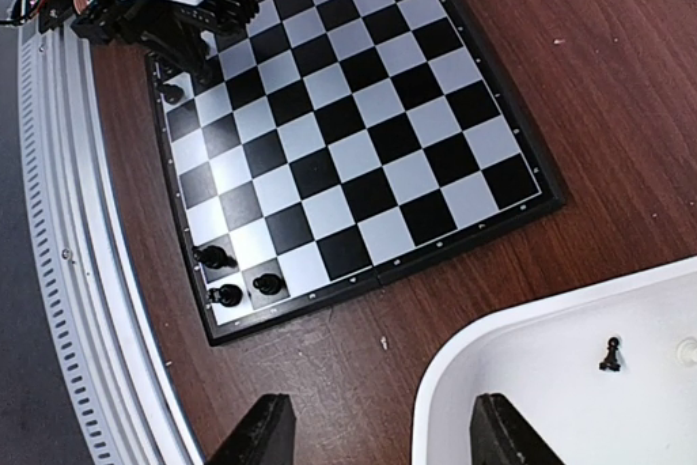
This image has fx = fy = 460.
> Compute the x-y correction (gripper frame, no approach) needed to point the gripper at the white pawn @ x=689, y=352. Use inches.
9.0 to the right / 5.5 down
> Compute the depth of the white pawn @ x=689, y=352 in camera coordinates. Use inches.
10.5
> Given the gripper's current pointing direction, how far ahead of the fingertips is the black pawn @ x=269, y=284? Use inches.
7.7
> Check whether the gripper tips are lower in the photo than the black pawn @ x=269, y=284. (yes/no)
Yes.
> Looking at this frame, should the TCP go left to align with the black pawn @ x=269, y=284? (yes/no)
Yes.
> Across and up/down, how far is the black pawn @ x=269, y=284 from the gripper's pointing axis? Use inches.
3.1 to the left / 4.4 down
